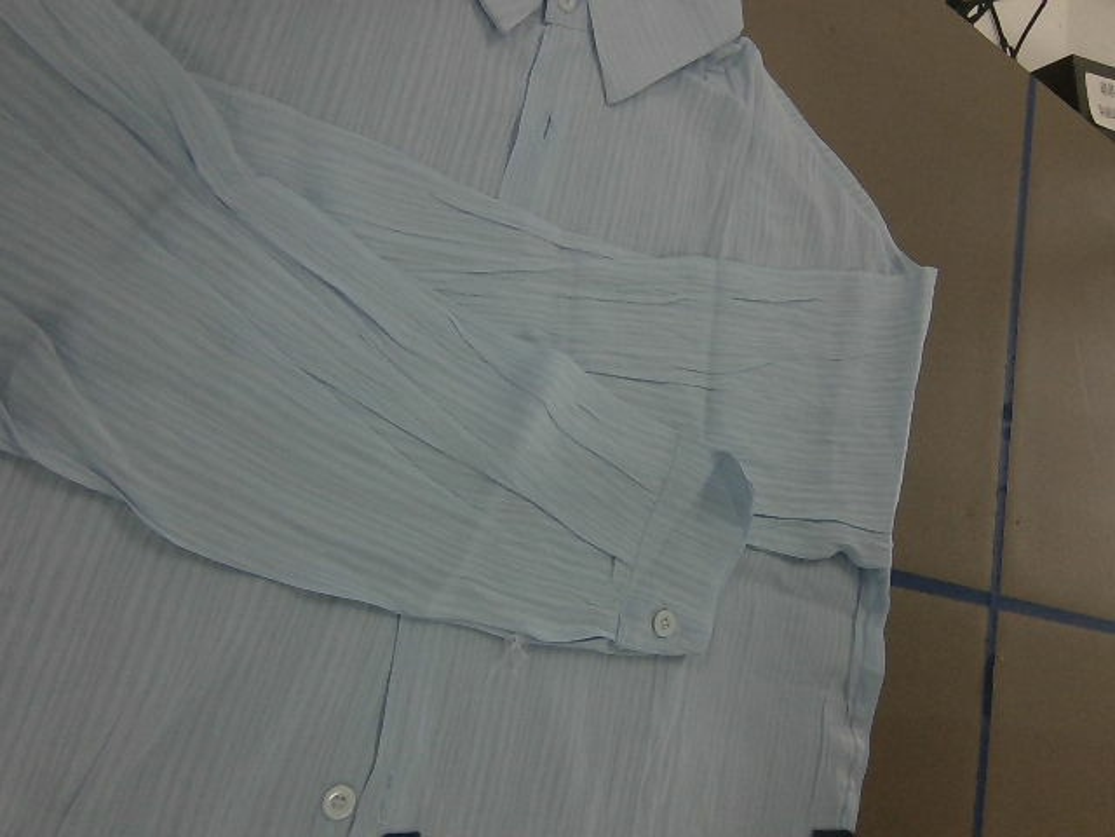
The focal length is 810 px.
How long do you think the buttoned cuff at (694, 536) is?
Options: 71 millimetres | 105 millimetres | 154 millimetres | 227 millimetres
105 millimetres

